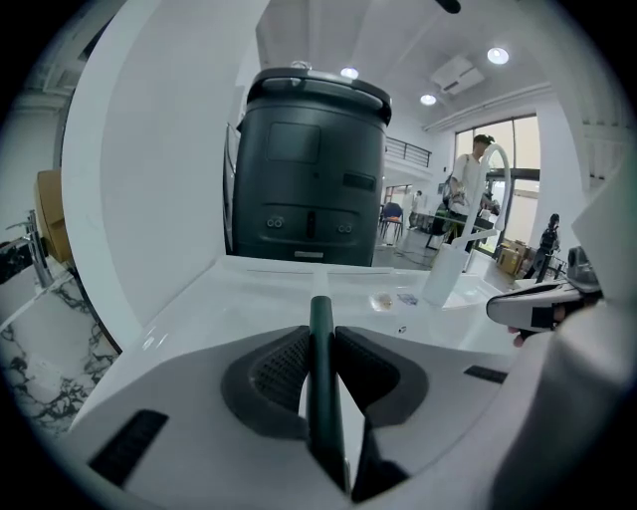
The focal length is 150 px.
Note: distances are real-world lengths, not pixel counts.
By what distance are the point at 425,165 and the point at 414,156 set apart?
59.8 cm

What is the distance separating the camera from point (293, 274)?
0.27 metres

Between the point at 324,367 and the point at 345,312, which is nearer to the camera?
the point at 324,367

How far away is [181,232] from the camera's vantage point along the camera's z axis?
0.17 m

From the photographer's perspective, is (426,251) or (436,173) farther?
(436,173)

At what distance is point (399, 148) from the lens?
4636mm

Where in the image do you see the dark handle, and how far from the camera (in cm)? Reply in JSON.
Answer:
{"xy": [320, 373], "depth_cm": 8.9}

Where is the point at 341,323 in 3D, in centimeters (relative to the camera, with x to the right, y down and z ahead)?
(3.1, 10.2, 20.3)

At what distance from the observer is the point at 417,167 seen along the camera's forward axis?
483.9 cm

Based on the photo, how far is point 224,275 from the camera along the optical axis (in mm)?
233

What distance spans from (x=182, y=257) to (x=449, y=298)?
49.6 cm

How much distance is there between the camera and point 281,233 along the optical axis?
473 mm

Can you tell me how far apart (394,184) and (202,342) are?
6431 millimetres

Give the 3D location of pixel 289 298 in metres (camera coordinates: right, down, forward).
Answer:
(-0.047, 0.070, 0.218)

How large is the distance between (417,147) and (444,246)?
690.7 centimetres

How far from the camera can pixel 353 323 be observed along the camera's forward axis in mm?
208

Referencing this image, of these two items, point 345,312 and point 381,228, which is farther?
point 381,228

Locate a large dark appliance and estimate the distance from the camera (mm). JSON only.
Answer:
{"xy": [314, 179], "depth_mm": 428}

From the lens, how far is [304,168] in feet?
1.36
